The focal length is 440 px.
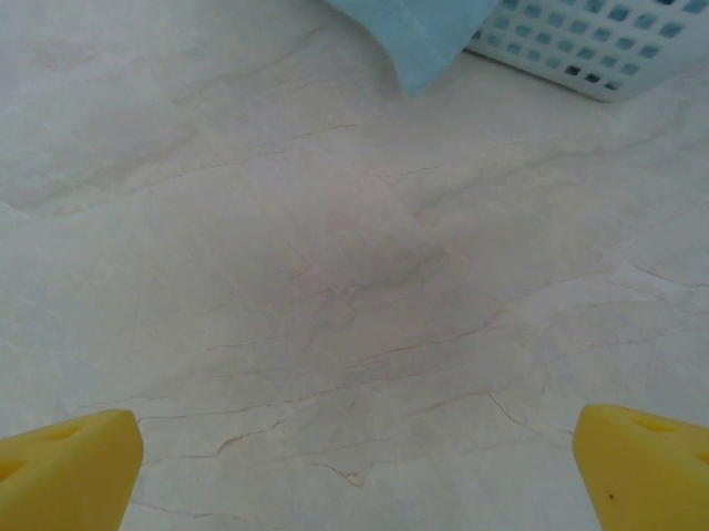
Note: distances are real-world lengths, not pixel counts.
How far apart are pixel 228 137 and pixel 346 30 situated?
0.314 ft

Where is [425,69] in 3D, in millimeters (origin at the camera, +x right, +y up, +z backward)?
(34, 87, -189)

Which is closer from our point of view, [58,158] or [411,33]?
[411,33]

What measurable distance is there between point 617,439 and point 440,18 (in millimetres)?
163

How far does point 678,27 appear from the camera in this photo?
173mm

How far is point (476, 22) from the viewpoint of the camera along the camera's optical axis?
0.167 metres

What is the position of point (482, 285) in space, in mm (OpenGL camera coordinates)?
(61, -9, -198)

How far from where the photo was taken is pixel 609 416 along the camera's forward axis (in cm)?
8.2

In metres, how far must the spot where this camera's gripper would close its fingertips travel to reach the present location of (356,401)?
0.088

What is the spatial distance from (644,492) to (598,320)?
0.138m

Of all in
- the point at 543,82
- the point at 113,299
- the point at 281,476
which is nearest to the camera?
the point at 281,476

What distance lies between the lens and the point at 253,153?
217 mm

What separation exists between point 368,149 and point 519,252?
8.9 cm

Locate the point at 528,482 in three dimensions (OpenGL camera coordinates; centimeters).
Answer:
(7.1, -8.5, -17.0)

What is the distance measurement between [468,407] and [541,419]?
0.031 metres

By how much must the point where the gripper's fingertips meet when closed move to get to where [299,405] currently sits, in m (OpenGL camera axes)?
(-0.022, -0.021, -0.084)

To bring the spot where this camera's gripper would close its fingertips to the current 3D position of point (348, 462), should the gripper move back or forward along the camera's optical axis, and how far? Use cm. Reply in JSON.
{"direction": "forward", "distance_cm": 7.8}

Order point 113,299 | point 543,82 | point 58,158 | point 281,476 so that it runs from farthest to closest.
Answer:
point 543,82 → point 58,158 → point 113,299 → point 281,476

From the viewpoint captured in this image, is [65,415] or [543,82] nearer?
[65,415]

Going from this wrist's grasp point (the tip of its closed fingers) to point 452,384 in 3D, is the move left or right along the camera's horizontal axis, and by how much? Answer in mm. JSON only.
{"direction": "right", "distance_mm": 42}

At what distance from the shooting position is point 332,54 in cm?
24.0

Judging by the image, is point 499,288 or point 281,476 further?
point 499,288

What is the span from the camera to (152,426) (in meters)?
0.172

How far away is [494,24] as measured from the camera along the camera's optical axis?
8.19 inches

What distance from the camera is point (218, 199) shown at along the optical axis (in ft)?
0.681

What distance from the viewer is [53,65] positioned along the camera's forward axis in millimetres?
231

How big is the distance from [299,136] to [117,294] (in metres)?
0.114
